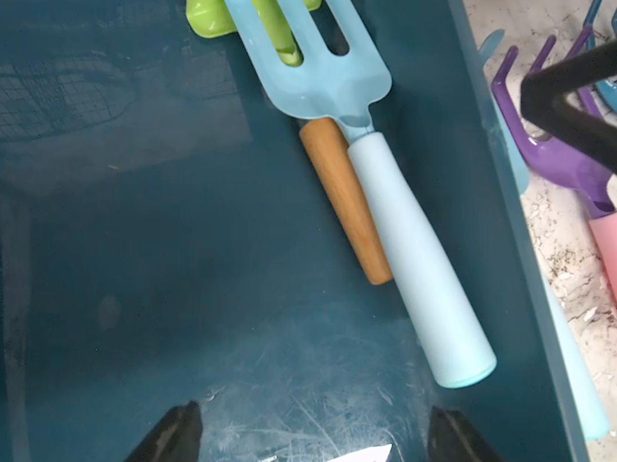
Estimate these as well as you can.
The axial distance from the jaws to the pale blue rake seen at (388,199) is 9 centimeters.
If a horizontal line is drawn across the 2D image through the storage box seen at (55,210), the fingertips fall below it.
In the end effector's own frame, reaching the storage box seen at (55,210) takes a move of 11 centimeters to the left, 1 centimeter up and 9 centimeters forward.
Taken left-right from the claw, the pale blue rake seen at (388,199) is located 3 centimeters to the right.
